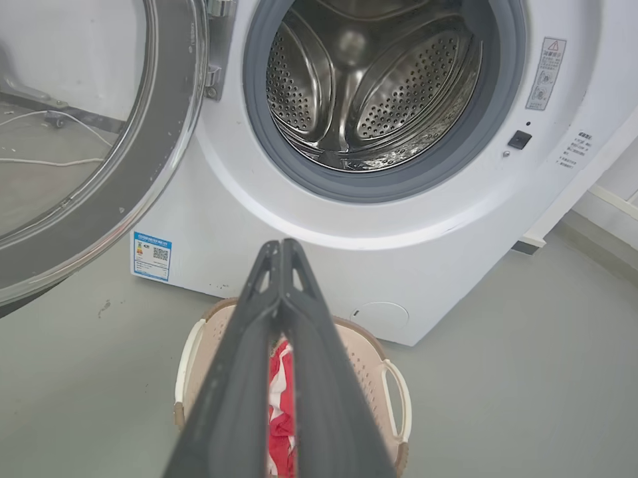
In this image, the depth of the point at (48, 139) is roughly 9 inches.
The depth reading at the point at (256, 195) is 20 inches.
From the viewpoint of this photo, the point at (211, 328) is 19 inches away.
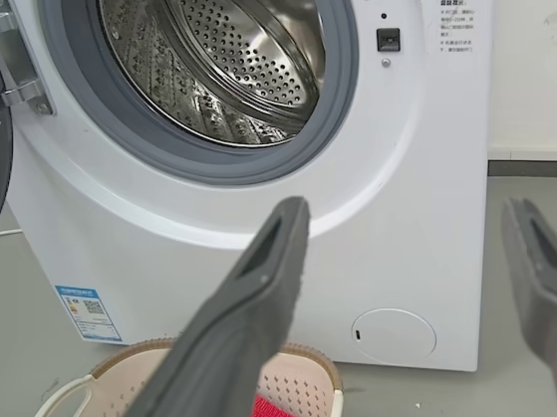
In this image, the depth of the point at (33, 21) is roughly 23 inches.
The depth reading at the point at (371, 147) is 21 inches.
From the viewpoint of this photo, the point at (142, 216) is 27 inches away.
